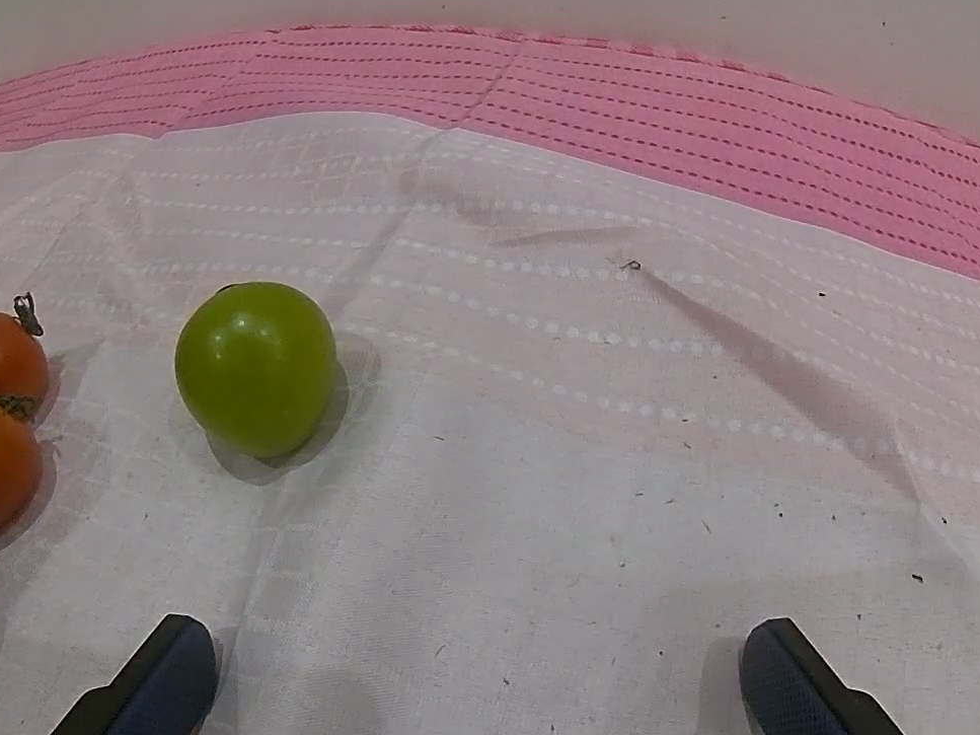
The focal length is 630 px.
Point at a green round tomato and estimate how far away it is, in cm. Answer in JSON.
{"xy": [257, 351], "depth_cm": 11.7}
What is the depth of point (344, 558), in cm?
12.1
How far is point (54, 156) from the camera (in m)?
0.248
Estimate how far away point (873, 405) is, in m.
0.139
